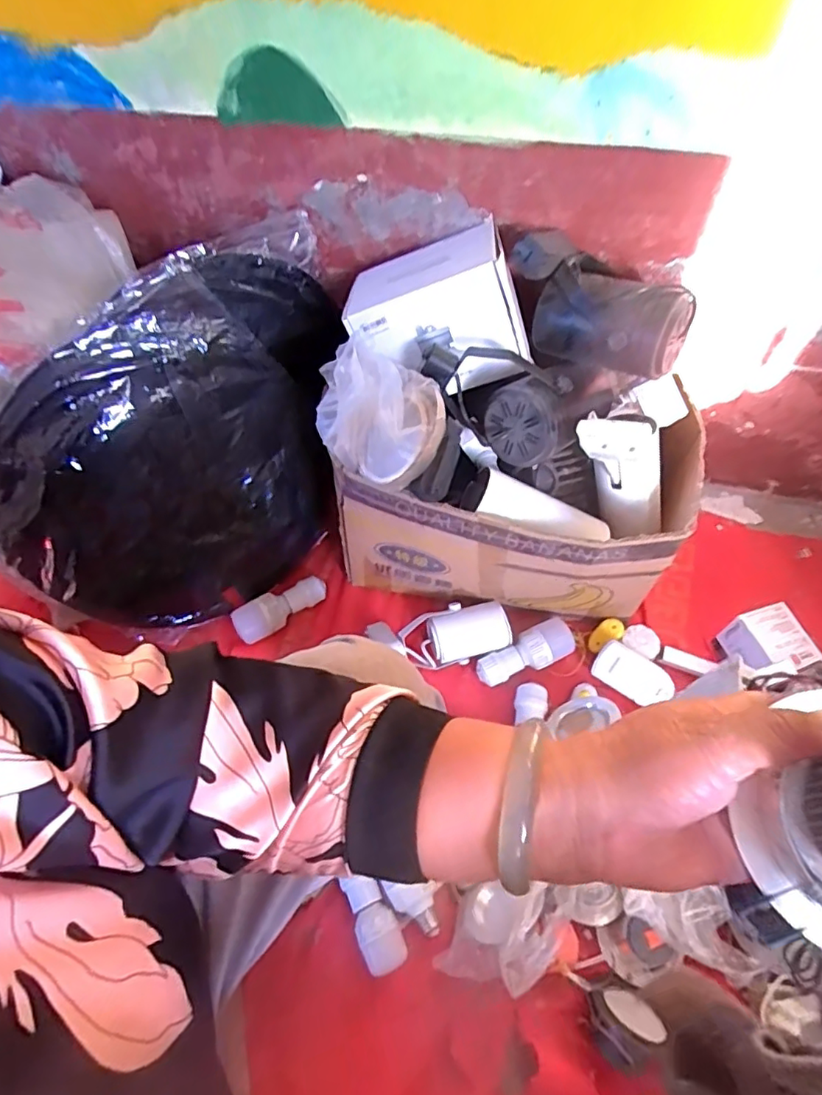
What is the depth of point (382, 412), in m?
0.574
